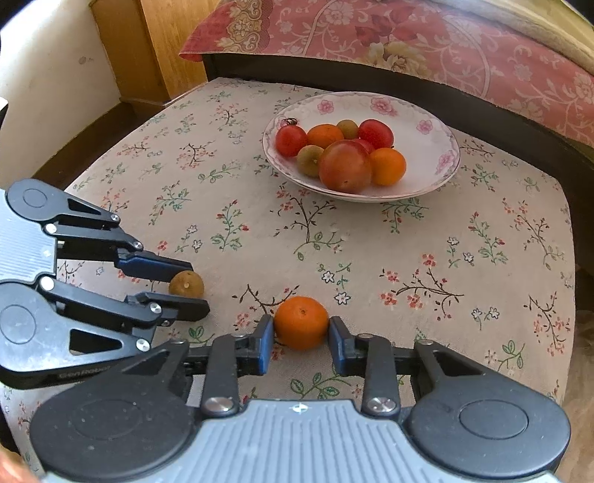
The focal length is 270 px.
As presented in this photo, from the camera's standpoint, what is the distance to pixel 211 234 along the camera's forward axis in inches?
8.67

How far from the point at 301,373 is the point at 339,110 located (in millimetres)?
271

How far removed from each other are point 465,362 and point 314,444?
5.3 centimetres

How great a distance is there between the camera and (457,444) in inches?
1.50

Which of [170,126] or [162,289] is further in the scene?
[170,126]

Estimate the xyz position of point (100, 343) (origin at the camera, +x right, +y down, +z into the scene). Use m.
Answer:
(-0.088, 0.037, 0.095)

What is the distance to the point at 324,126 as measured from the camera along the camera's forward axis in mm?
232

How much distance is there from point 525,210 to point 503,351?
0.486ft

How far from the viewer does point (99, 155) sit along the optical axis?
0.873 metres

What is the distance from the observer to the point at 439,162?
218mm

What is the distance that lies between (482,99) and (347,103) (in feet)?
0.536

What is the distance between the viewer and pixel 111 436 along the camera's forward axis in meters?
0.037

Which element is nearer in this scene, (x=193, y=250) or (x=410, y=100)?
(x=193, y=250)

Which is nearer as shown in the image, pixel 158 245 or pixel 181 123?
pixel 158 245

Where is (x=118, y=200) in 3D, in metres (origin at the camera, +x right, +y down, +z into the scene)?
(-0.203, -0.066, 0.260)

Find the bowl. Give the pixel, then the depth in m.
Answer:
(442,164), 0.211 m

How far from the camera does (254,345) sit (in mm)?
105

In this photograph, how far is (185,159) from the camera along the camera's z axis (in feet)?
0.930
